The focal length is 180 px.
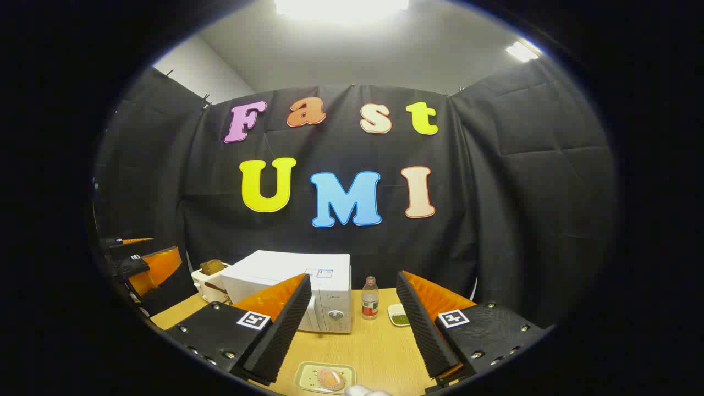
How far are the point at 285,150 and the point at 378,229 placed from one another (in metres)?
0.66

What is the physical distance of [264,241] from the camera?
81.4cm

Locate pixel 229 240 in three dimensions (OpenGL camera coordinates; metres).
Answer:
(-0.698, -0.246, -0.795)

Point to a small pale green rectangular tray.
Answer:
[324,378]

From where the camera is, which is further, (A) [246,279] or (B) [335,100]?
(B) [335,100]

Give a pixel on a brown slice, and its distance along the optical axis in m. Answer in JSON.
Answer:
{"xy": [212, 265], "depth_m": 0.497}

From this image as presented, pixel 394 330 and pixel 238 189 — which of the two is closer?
pixel 394 330

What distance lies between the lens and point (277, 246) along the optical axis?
81.8cm

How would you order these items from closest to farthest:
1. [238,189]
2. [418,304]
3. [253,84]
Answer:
[418,304] → [238,189] → [253,84]

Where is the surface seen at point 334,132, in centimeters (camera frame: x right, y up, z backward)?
(-10.2, 42.0, -86.3)

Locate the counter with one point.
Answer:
[380,352]

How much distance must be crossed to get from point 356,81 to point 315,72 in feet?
1.77

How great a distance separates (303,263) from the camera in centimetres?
54.7

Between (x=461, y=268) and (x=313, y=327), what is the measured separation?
0.80 m

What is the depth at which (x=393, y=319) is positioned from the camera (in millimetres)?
478

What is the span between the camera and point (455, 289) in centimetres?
76.1

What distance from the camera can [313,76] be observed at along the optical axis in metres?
1.55

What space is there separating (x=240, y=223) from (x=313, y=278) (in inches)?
24.68

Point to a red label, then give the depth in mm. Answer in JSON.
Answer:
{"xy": [369, 310], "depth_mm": 489}

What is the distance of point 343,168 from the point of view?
0.85m

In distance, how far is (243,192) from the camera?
31.83 inches
